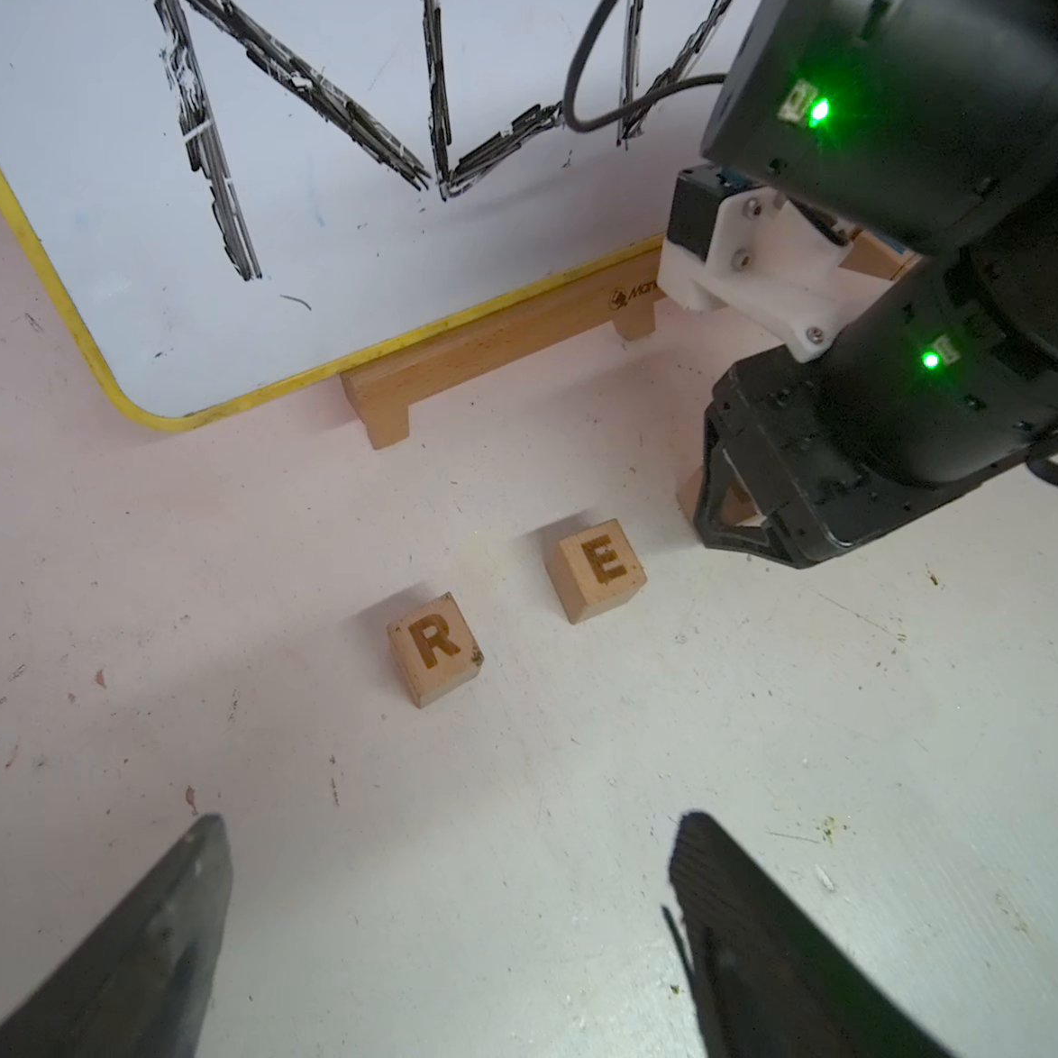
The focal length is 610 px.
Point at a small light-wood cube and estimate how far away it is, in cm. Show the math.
Position in the image: (440, 658)
Opposite edges: (401, 667), (471, 631)
Apparent size = √((471 − 401)² + (667 − 631)²) = 79 px
True size ≈ 3.0 cm
Depth = focal length × true size / apparent size = 610 × 3.0 / 79 = 23.2 cm
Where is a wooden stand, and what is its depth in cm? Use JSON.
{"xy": [614, 297], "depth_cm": 28.6}
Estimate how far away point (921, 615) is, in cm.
28.5
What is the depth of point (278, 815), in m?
0.24
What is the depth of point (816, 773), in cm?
25.3
